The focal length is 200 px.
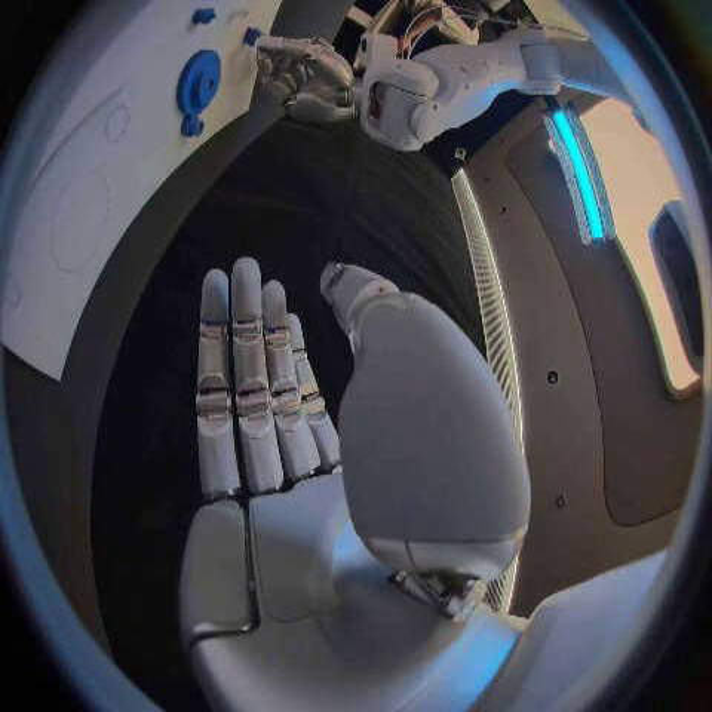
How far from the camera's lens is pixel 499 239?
130.2 cm

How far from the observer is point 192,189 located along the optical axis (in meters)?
0.201

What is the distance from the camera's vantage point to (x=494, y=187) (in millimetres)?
1423

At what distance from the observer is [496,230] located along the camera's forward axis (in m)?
1.345
